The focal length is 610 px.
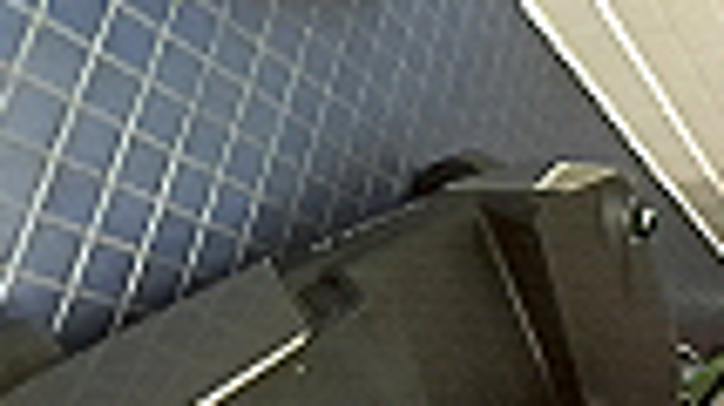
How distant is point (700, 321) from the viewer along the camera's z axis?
1.656 metres

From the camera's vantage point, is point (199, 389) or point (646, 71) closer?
point (199, 389)

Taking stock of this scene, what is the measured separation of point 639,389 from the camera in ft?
2.098

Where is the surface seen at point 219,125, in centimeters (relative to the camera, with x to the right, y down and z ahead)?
(-14.4, -7.8, 61.8)

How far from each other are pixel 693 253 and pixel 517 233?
1.308 meters

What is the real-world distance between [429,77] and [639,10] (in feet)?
1.496

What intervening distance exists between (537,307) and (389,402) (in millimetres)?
234

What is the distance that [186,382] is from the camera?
32.6 centimetres

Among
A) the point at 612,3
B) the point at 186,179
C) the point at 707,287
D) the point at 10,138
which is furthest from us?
the point at 707,287

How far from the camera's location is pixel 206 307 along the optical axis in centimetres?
40.9

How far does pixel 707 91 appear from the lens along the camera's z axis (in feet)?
4.102

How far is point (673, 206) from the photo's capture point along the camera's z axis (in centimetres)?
155.2

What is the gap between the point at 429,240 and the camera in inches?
20.60

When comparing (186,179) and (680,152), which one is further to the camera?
(680,152)

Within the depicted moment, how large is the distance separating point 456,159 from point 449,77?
0.143 m

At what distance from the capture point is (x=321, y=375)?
36.2 centimetres

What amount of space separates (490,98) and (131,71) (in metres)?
0.562

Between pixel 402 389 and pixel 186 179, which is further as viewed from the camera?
pixel 186 179

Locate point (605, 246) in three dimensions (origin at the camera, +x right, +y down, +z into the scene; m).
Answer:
(0.252, 0.047, 0.638)

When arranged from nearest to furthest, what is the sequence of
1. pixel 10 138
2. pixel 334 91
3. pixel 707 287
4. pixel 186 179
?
pixel 10 138
pixel 186 179
pixel 334 91
pixel 707 287

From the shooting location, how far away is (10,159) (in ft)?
1.607

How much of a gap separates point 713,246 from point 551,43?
1044 mm

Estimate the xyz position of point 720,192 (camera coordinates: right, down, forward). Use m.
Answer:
(0.908, -0.023, 1.579)
